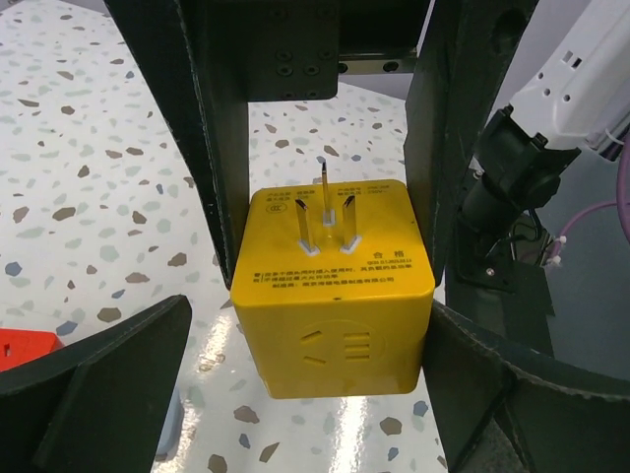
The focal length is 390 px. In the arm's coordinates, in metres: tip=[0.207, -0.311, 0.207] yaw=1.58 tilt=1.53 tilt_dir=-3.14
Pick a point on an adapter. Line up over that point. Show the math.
Adapter: pixel (333, 286)
Going straight down, the gripper lands at: (300, 303)
Gap right in the image ≈ 0.006 m
Gap up in the image ≈ -0.014 m, ignoring height (the point only appears above the landing spot because of the viewpoint)
Image right, in the arm's axes = (cos(yaw), sin(yaw)) = (cos(1.58), sin(1.58)) = (-0.009, 1.000)
Image up, in the arm's axes = (-sin(yaw), cos(yaw)) = (-1.000, -0.009)
Move = gap right * image right + gap up * image up = 0.006 * (-0.009, 1.000) + (-0.014) * (-1.000, -0.009) = (0.014, 0.006) m
New position = tip + move = (0.207, -0.311) + (0.014, 0.006) = (0.221, -0.305) m
Distance to move = sqrt(0.014^2 + 0.006^2) = 0.015 m
Lined up to begin with (within 0.02 m)? 0.015 < 0.02, so yes
